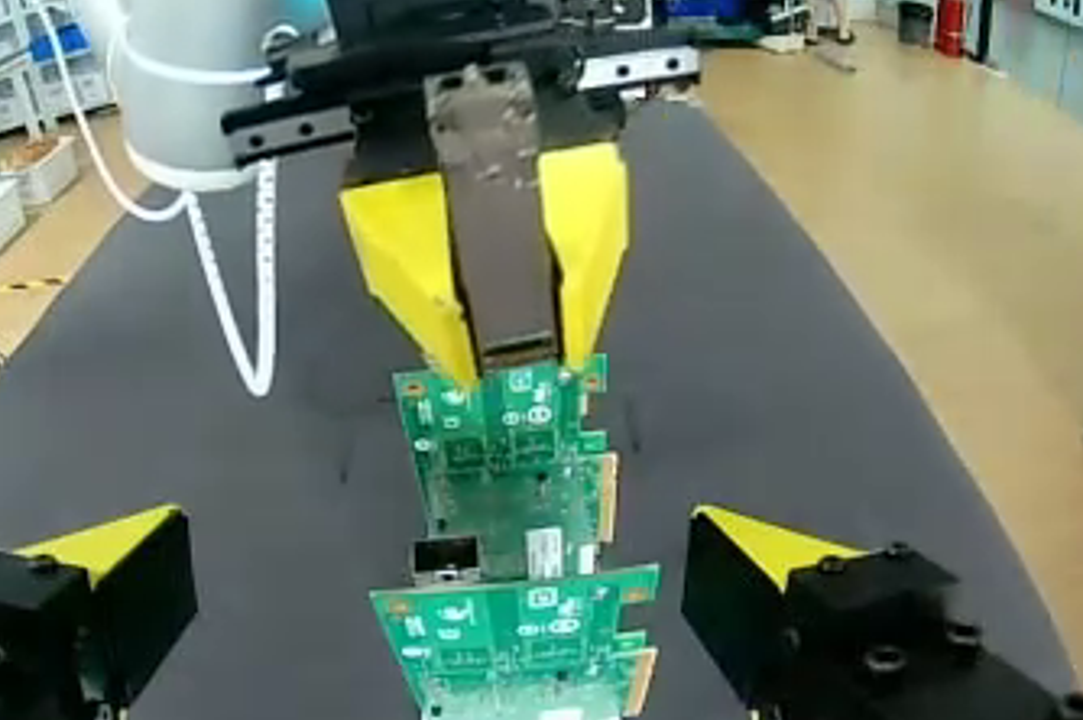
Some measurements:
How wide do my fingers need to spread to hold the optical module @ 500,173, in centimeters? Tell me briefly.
The breadth of the optical module @ 500,173 is about 1.4cm.
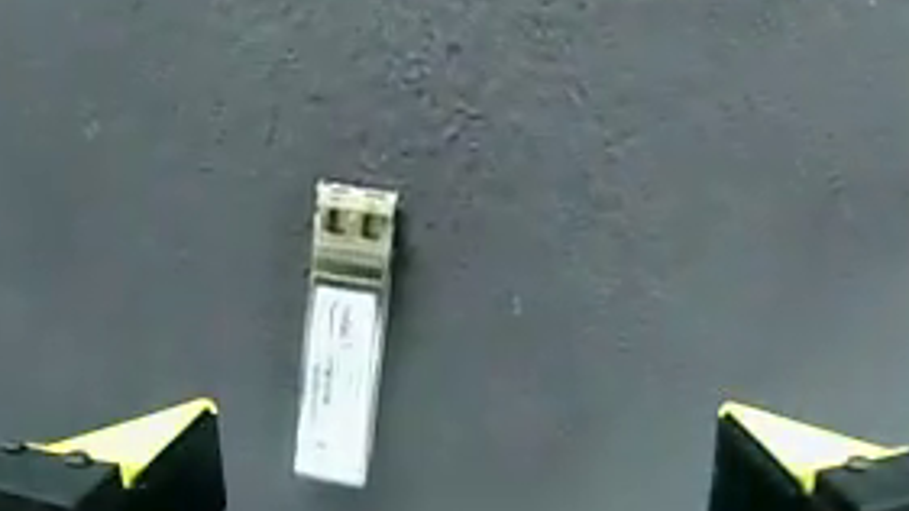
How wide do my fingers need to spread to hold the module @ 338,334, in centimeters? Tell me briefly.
The breadth of the module @ 338,334 is about 1.4cm.
